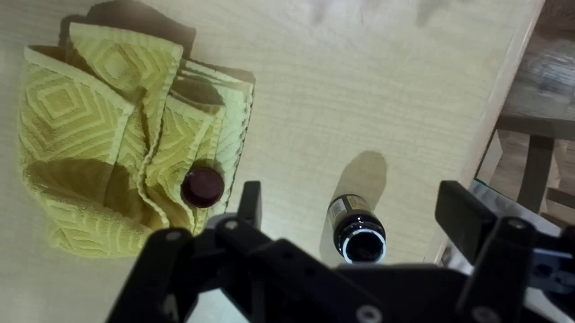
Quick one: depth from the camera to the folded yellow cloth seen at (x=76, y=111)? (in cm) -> 30 cm
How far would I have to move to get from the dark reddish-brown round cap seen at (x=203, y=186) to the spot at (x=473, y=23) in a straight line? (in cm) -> 31 cm
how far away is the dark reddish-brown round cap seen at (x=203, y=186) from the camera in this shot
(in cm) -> 33 cm
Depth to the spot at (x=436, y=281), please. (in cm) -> 9 cm
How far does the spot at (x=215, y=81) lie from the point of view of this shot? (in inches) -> 13 in
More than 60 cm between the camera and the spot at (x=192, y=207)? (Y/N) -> N
